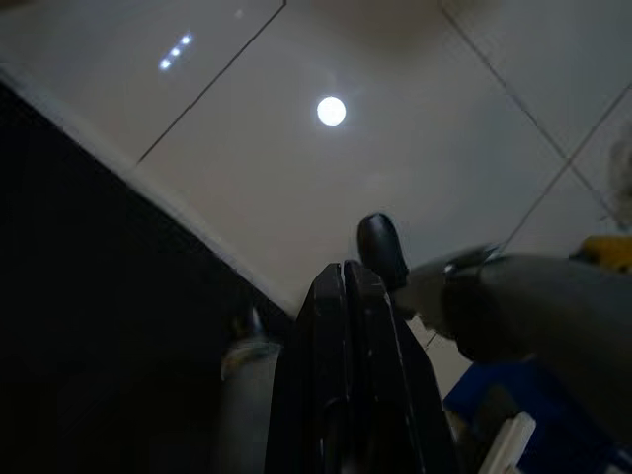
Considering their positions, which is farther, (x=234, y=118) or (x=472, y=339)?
(x=234, y=118)

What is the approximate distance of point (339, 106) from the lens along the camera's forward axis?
681mm

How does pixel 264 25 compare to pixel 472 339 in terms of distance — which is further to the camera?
pixel 264 25

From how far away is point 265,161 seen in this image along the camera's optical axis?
66.4 cm

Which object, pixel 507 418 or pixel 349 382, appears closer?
pixel 349 382

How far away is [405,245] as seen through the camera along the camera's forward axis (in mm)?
725

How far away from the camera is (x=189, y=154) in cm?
64.1

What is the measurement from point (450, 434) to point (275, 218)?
2.026ft

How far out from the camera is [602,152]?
0.80 metres

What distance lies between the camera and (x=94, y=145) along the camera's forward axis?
24.38 inches

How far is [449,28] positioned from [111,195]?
2.108 ft

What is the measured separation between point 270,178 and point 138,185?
20.5 centimetres

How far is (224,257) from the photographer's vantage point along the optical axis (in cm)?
66.4

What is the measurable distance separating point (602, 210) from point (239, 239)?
2.374ft

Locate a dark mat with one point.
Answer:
[88,295]

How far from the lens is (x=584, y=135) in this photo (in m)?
0.79

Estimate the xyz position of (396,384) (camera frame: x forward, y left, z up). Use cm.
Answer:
(6.8, -1.3, -2.5)

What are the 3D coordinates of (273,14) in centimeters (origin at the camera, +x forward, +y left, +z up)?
(64.8, 7.5, 35.9)
